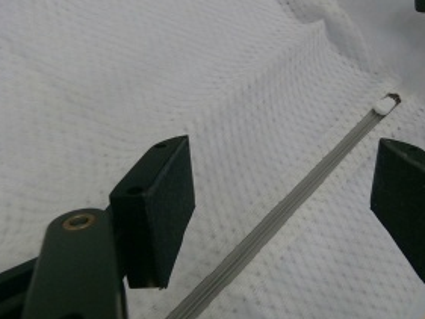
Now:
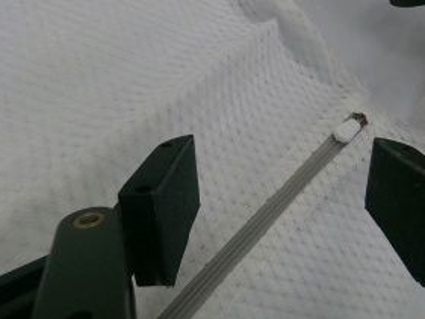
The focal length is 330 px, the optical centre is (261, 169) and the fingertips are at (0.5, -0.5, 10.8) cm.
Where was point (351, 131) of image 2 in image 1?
[389, 106]
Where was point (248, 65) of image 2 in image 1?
[301, 58]
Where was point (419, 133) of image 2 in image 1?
out of view
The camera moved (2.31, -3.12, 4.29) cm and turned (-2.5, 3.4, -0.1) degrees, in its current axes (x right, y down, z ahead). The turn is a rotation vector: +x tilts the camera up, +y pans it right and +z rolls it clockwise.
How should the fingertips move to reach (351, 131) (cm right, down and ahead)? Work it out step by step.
Match in image 1: (389, 106)
Lens distortion: small
Corrected for the turn = (389, 106) rotated by (2.5, -3.4, 0.1) degrees = (368, 93)
Disparity in y = 93 − 131 = -38 px
Pixels from centre = 93 − 169 = -76 px
Depth = (focal length × move down − pixels from centre × move ahead) ÷ disparity = (330 × (-3.12) − (-76) × 4.29) ÷ (-38) = (-1029.6 − (-326.04)) ÷ (-38) = -703.56 ÷ (-38) = 18.5 cm
Right of the camera = (x − centre x) × depth ÷ focal length = (351 − 261) × 18.5 ÷ 330 = 5.0 cm
Down from the camera = (y − centre y) × depth ÷ focal length = (131 − 169) × 18.5 ÷ 330 = -2.1 cm
Offset = (right, down, depth) − fingertips = (5.0, -2.1, 18.5) − (0.5, -0.5, 10.8) = (4.5, -1.6, 7.7) cm
Would the fingertips close on that exact spot? no
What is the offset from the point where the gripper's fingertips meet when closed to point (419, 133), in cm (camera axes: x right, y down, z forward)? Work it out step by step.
Match in image 1: out of view, so can't triangulate
Depth ≈ 19.1 cm
Right of the camera = (x − centre x) × depth ÷ focal length = (419 − 261) × 19.1 ÷ 330 = 9.1 cm
Down from the camera = (y − centre y) × depth ÷ focal length = (133 − 169) × 19.1 ÷ 330 = -2.1 cm
Offset = (right, down, depth) − fingertips = (9.1, -2.1, 19.1) − (0.5, -0.5, 10.8) = (8.6, -1.6, 8.3) cm
Would the fingertips close on that exact spot? no
